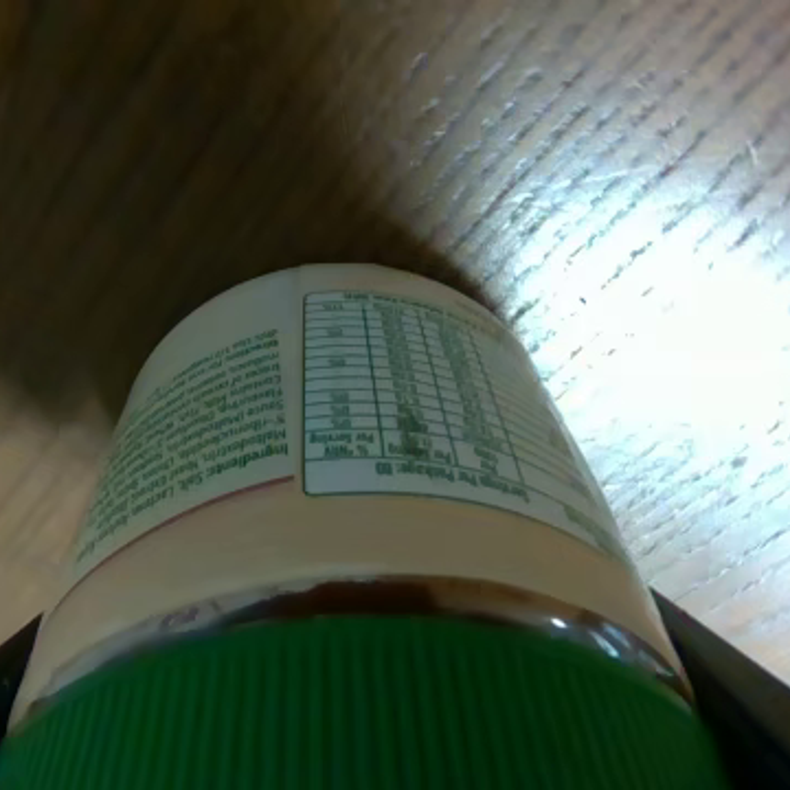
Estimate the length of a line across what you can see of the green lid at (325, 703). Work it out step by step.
True span ≈ 5.1 cm
Edges: (53, 703), (683, 703)
Span in the image = 683 - 53 = 630 px
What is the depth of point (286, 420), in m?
0.07
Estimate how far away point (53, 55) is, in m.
0.08
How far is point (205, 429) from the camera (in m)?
0.07
